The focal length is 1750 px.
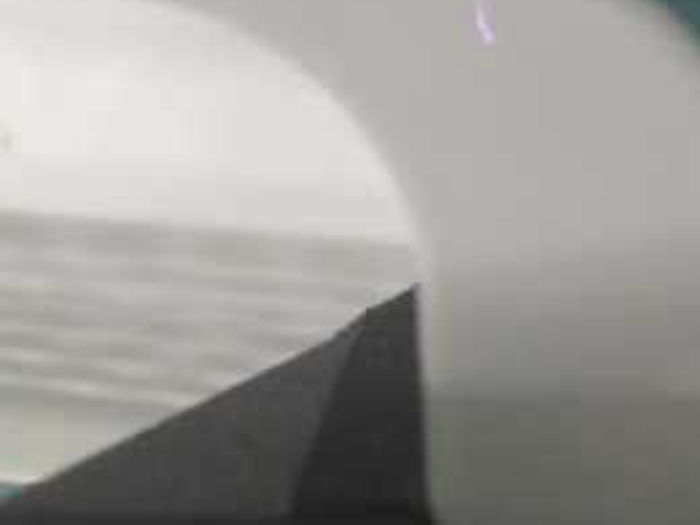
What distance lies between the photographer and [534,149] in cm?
9.2

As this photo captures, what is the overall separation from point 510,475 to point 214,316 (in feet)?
0.478

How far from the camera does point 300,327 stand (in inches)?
9.45

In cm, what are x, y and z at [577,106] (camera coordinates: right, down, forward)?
(1.2, -0.8, 9.0)

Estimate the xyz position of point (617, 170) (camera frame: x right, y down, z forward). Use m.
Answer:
(0.014, -0.005, 0.091)

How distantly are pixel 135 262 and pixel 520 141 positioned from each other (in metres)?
0.156

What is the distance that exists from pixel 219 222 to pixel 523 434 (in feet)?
0.460

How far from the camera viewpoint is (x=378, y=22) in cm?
9.0

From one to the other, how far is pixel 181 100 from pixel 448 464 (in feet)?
0.441

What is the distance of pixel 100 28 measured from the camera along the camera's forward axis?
0.227m

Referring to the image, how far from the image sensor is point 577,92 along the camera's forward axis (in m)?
0.090

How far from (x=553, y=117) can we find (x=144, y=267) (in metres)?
0.158

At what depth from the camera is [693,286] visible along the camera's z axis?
0.307 feet

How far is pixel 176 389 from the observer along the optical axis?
25.1 cm

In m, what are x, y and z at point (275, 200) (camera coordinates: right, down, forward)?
(-0.010, -0.008, 0.232)

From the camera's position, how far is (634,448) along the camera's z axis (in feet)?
0.323

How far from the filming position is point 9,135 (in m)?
0.239

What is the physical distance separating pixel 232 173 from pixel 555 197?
141 mm
